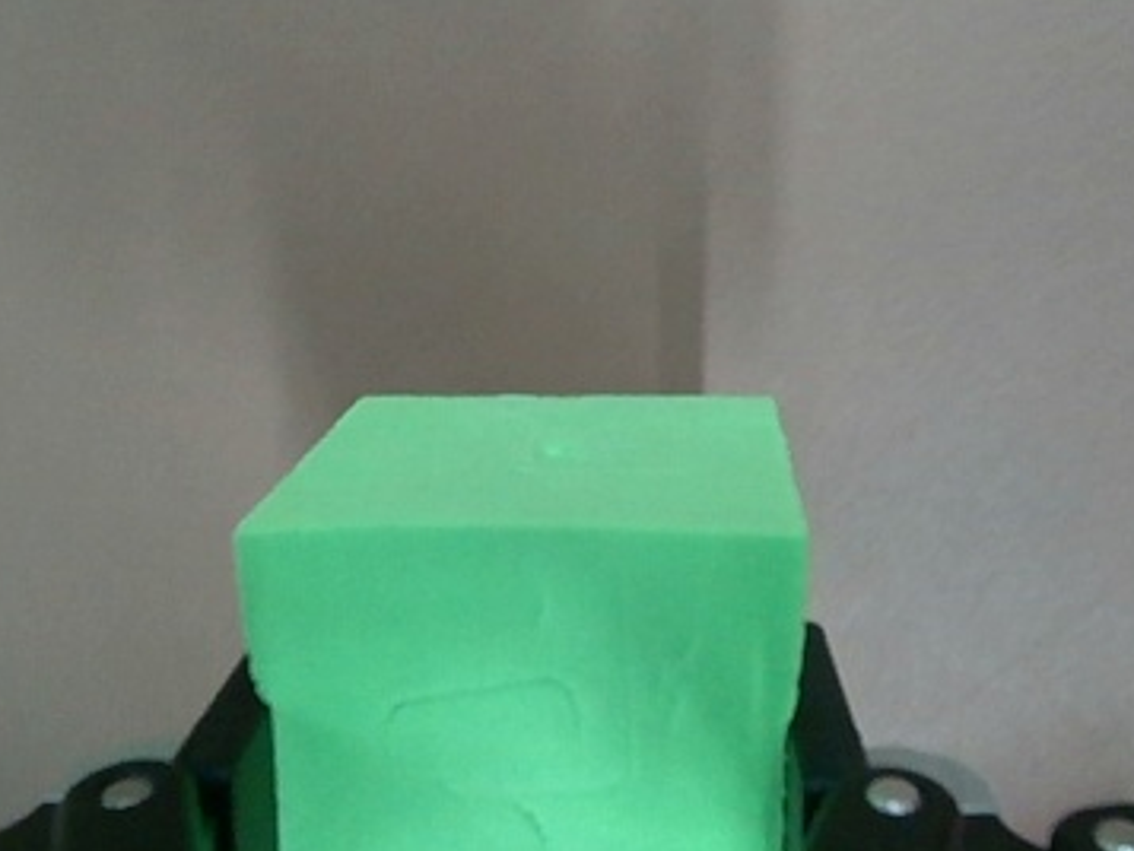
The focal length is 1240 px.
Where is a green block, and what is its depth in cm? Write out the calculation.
Position in the image: (522, 604)
Edges: (271, 703), (792, 703)
Size in the image = 792 − 271 = 521 px
Real size ≈ 5.4 cm
Depth = focal length × real size ÷ size in the image = 1240 × 5.4 ÷ 521 = 12.9 cm
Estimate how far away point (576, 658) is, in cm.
12.7
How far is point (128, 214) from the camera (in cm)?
22.0
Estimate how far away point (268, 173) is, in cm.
21.8
